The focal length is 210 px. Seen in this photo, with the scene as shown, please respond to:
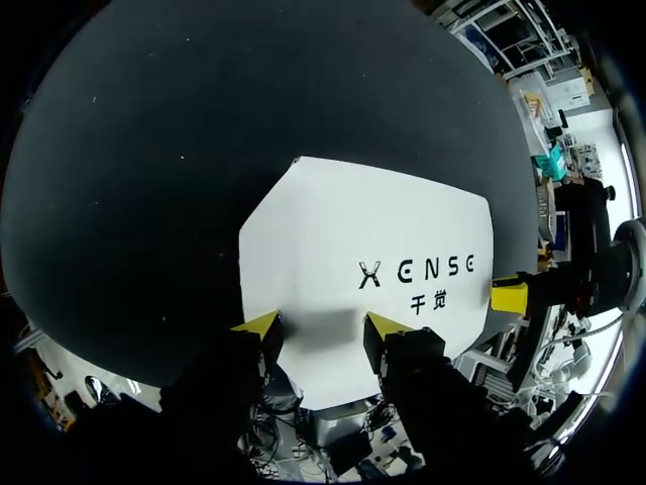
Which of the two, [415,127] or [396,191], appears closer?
[396,191]

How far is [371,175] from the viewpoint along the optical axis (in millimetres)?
122

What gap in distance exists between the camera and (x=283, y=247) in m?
0.10

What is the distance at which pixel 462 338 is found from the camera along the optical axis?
0.15m

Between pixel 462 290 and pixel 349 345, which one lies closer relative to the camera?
pixel 349 345

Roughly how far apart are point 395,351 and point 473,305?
14.0 centimetres

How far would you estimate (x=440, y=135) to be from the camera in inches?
7.87

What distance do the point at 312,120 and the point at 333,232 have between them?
0.325 ft

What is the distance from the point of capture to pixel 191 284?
121 millimetres

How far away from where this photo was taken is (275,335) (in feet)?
0.30

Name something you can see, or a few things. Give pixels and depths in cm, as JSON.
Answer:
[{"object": "sheet", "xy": [373, 244], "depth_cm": 11.6}]

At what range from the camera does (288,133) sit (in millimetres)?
143

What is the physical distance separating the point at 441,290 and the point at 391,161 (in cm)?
11.5

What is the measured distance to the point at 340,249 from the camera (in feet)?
0.36

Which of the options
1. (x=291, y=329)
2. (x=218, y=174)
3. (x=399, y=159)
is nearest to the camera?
(x=291, y=329)

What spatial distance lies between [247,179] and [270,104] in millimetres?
64

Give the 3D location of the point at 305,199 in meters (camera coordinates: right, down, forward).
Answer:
(-0.010, -0.020, 0.110)

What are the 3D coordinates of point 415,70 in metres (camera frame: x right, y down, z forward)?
(0.118, -0.217, 0.194)
